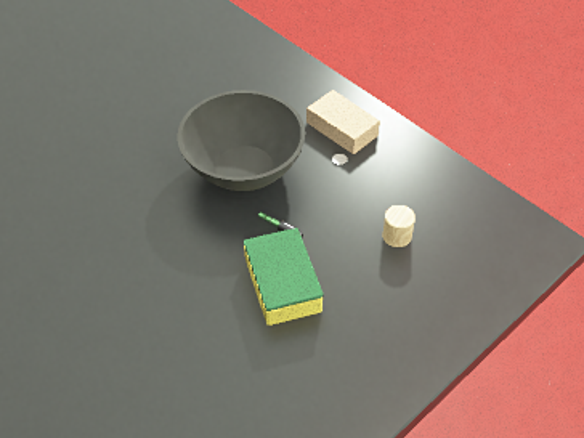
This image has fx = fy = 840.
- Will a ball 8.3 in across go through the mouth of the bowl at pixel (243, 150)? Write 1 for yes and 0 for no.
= 0
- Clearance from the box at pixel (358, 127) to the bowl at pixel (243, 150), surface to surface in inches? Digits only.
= 1.7
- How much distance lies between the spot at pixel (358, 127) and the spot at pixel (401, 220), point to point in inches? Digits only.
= 6.4
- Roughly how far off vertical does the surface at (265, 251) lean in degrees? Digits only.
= 90
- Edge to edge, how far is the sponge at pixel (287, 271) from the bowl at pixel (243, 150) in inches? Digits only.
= 2.5
